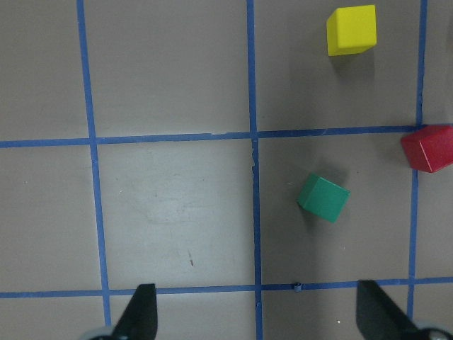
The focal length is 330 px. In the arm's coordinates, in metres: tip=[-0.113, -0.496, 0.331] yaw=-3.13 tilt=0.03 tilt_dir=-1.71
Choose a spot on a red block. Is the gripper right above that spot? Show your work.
Red block: pixel (428, 148)
Going straight down, the gripper lands at: (237, 191)
Offset right in the image ≈ 0.255 m
Offset up in the image ≈ 0.058 m
Image right, in the arm's axes = (cos(yaw), sin(yaw)) = (cos(-3.13), sin(-3.13)) = (-1.000, -0.012)
Image up, in the arm's axes = (-sin(yaw), cos(yaw)) = (0.012, -1.000)
Move = offset right × image right + offset up × image up = 0.255 × (-1.000, -0.012) + 0.058 × (0.012, -1.000) = (-0.254, -0.061) m
New position = tip + move = (-0.113, -0.496) + (-0.254, -0.061) = (-0.367, -0.557) m
Length of the move = √((-0.254)² + (-0.061)²) = 0.261 m
Lined up (within 0.02 m)? 0.261 ≥ 0.02, so no
